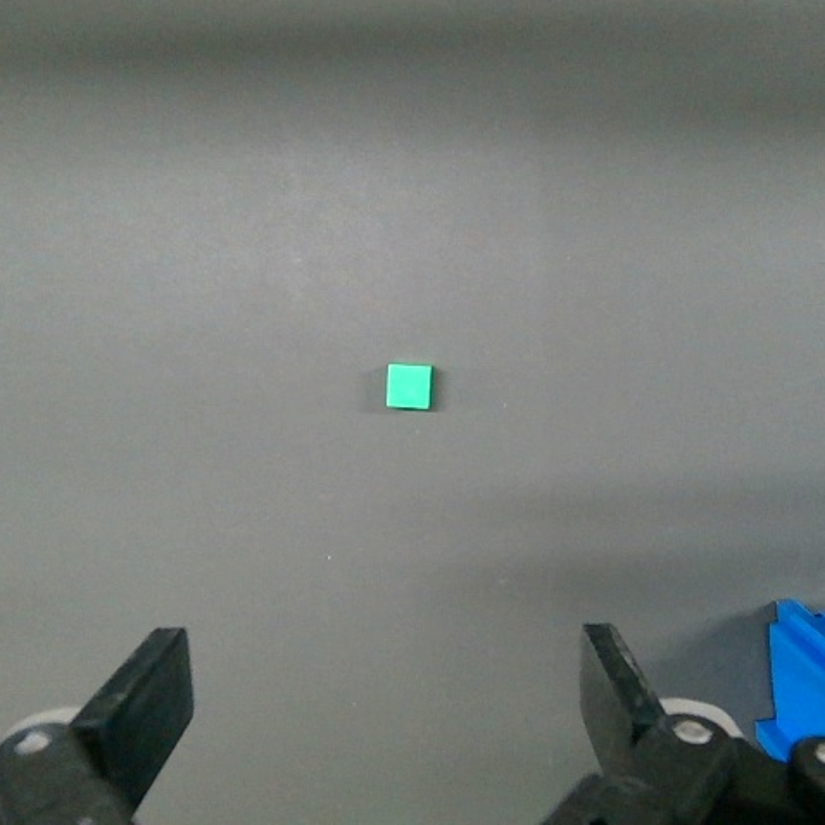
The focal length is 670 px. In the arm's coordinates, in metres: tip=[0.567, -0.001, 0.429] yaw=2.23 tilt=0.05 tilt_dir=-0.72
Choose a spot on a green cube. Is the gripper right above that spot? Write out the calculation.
Green cube: at (408, 380)
Spot straight below the gripper: (441, 440)
Gap right in the picture ≈ -0.026 m
Gap up in the picture ≈ 0.055 m
Picture right, in the arm's axes = (cos(yaw), sin(yaw)) = (cos(2.23), sin(2.23)) = (-0.612, 0.790)
Picture up, in the arm's axes = (-sin(yaw), cos(yaw)) = (-0.790, -0.612)
Move = gap right · picture right + gap up · picture up = -0.026 · (-0.612, 0.790) + 0.055 · (-0.790, -0.612) = (-0.028, -0.054) m
Target = tip + move = (0.567, -0.001) + (-0.028, -0.054) = (0.539, -0.055) m
Distance to move = √((-0.028)² + (-0.054)²) = 0.061 m
Lined up (within 0.02 m)? 0.061 ≥ 0.02, so no
